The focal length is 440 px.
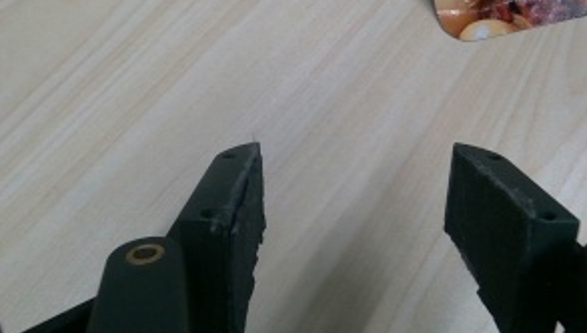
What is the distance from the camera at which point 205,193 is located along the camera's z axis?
8.0cm

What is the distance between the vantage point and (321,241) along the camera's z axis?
0.444 ft

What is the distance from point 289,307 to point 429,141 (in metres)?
0.072

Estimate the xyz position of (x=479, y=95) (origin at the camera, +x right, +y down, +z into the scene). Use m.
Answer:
(0.068, -0.026, 0.155)

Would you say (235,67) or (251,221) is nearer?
(251,221)

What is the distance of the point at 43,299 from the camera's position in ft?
0.427

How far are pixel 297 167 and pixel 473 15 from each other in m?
0.093

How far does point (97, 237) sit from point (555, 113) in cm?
16.1

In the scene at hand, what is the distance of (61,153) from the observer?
0.147 m

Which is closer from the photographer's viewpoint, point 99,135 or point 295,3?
point 99,135

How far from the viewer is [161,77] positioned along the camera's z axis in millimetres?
158

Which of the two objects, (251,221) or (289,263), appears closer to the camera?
(251,221)

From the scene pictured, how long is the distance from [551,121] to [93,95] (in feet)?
0.538

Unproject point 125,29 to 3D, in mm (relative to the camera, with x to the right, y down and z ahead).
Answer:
(-64, -52, 167)

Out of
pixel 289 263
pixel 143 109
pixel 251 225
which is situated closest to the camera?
pixel 251 225

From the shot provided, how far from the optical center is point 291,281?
0.430ft

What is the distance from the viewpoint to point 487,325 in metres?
0.125

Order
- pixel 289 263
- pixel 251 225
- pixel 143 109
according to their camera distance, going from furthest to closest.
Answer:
pixel 143 109 → pixel 289 263 → pixel 251 225

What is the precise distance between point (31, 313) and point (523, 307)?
0.421ft

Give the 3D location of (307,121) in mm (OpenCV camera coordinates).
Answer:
(5, -16, 151)

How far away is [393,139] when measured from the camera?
0.486 feet

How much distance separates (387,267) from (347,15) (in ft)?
0.321

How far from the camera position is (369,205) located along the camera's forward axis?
140 mm
